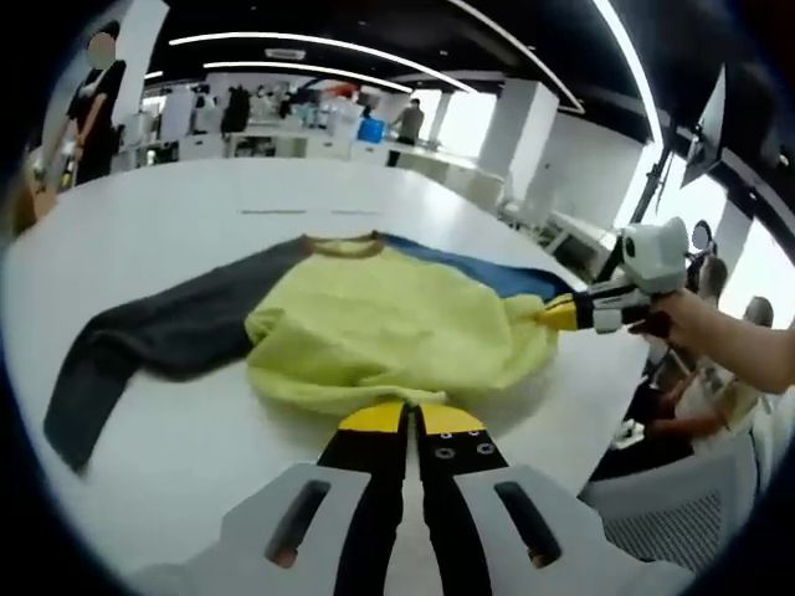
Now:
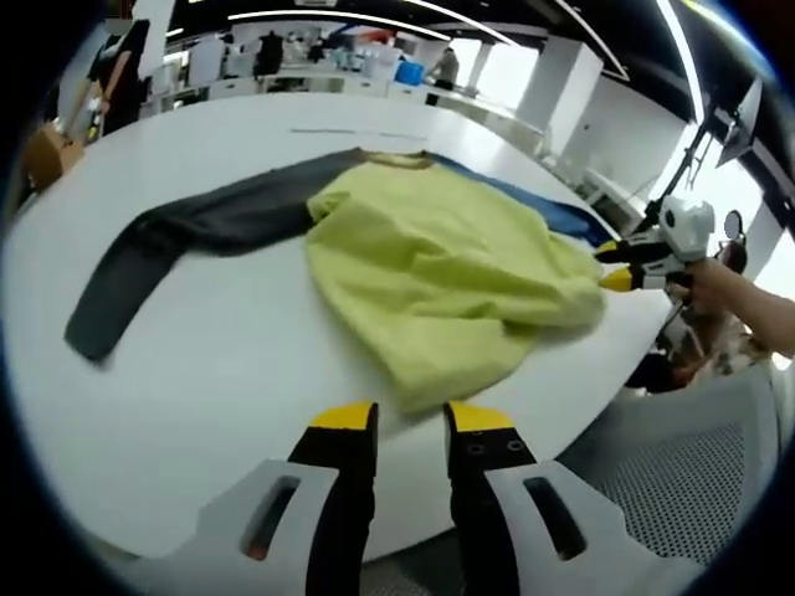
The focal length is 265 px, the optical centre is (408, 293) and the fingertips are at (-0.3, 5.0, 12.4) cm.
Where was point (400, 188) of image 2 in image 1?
[344, 290]
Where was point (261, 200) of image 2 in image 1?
[202, 312]
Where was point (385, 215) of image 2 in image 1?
[321, 337]
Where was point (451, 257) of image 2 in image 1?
[396, 374]
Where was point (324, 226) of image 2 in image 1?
[262, 352]
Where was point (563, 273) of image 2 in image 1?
[517, 363]
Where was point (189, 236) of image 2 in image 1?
[136, 356]
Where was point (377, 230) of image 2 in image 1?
[314, 355]
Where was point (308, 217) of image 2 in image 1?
[247, 338]
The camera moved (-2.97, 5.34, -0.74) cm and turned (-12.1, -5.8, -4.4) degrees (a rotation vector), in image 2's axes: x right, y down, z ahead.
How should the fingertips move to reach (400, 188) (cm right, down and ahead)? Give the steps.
Match in image 1: (344, 290)
Lens distortion: too large to triangulate
Estimated depth ~ 30.5 cm
Right of the camera ~ -1.0 cm
Down from the camera ~ -12.9 cm
Offset = (right, down, depth) - fingertips = (-1.0, -12.9, 30.5) - (-0.3, 5.0, 12.4) = (-0.7, -17.9, 18.1) cm
If I closed now, would that point be between the fingertips? no
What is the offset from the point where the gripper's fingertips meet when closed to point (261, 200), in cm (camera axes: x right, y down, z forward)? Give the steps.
Match in image 1: (202, 312)
Lens distortion: too large to triangulate
Estimated depth ~ 22.2 cm
Right of the camera ~ -14.7 cm
Down from the camera ~ -9.3 cm
Offset = (right, down, depth) - fingertips = (-14.7, -9.3, 22.2) - (-0.3, 5.0, 12.4) = (-14.4, -14.3, 9.8) cm
If I closed now, would that point be between the fingertips? no
